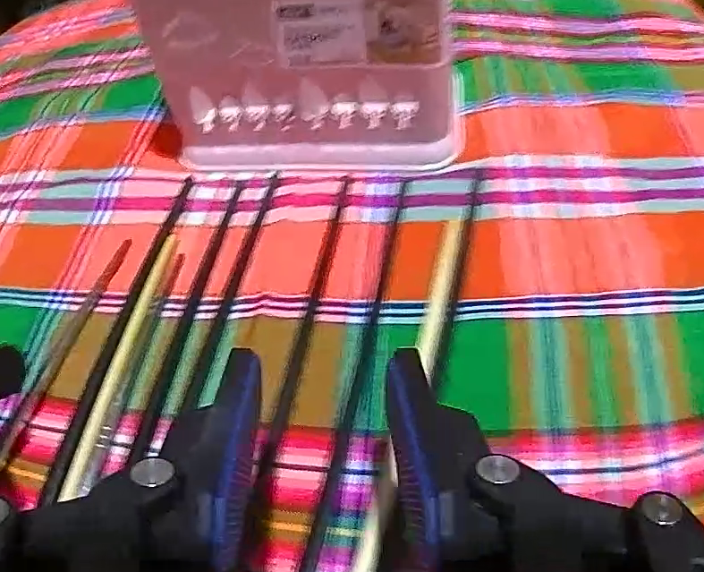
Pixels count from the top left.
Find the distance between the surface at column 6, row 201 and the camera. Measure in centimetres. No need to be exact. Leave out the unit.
27
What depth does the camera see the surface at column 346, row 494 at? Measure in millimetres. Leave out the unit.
158
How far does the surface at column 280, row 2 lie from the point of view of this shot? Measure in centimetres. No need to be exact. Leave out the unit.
20
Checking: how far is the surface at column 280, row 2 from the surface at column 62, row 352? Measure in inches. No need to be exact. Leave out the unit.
7
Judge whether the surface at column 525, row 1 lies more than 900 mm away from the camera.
no
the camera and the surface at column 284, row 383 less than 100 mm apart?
no
